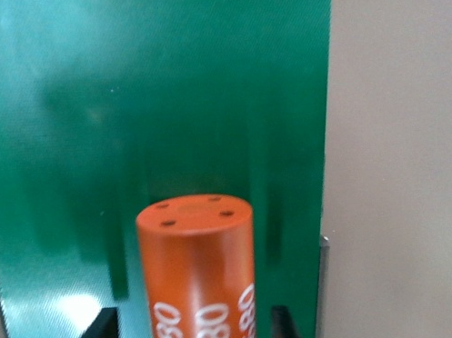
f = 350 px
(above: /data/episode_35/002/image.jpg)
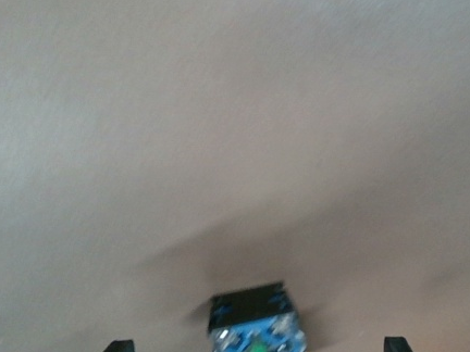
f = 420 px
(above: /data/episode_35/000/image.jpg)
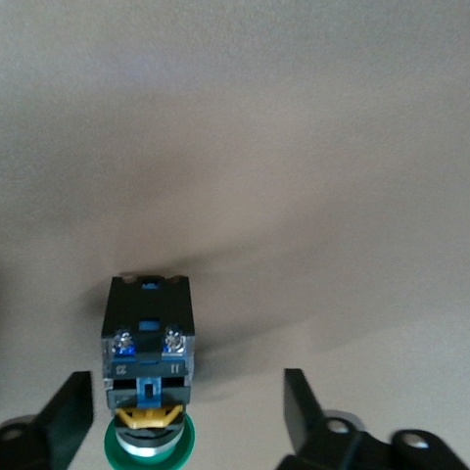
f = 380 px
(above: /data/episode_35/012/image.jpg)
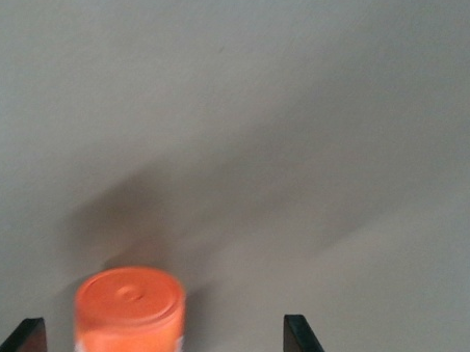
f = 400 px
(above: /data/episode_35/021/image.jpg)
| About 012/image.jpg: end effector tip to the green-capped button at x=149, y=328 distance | 0.056 metres. |
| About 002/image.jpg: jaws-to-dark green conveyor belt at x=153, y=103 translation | Left 0.016 metres, up 0.098 metres and back 0.014 metres. |
